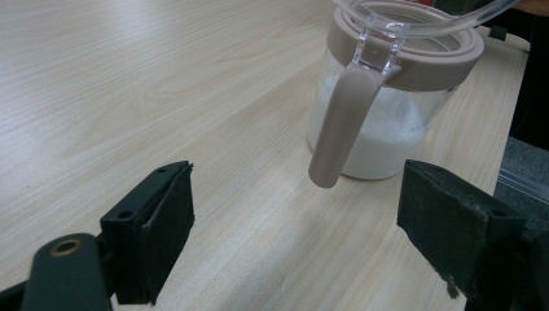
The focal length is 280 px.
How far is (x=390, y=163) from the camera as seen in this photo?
0.612 feet

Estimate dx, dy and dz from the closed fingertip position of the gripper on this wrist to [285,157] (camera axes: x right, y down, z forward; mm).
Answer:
(-2, -6, 93)

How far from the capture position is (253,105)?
244 millimetres

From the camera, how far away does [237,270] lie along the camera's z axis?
0.149 meters

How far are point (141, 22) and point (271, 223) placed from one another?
11.89 inches

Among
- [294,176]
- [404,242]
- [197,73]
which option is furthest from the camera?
[197,73]

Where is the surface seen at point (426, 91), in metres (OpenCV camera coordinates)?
(0.075, -0.032, 0.139)

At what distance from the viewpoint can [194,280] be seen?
0.471 ft

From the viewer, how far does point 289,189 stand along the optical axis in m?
0.187

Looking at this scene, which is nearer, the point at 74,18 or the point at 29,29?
the point at 29,29

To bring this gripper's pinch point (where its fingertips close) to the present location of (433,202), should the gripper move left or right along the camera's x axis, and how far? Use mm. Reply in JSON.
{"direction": "right", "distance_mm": 36}

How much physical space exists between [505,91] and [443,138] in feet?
0.416

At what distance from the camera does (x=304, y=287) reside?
14.6cm

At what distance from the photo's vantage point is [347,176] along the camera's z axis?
0.198 metres

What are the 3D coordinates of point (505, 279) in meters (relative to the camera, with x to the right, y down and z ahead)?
(0.054, 0.029, 0.066)

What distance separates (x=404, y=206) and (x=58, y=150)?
217 mm

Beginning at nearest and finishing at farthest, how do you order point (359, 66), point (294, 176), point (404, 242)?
1. point (359, 66)
2. point (404, 242)
3. point (294, 176)

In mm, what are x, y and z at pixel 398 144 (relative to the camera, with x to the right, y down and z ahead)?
(77, -7, 174)

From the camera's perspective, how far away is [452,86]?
0.140m

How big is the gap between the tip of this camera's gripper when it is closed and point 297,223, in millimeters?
67

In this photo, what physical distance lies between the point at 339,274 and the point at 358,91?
0.317 feet

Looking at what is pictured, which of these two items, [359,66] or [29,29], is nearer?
[359,66]

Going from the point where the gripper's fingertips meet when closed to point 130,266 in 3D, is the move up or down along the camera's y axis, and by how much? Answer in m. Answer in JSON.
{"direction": "down", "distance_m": 0.019}

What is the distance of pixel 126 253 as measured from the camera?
6.5 cm

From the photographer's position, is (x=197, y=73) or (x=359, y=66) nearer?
(x=359, y=66)

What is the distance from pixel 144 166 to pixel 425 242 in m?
0.172

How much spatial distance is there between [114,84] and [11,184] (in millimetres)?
112
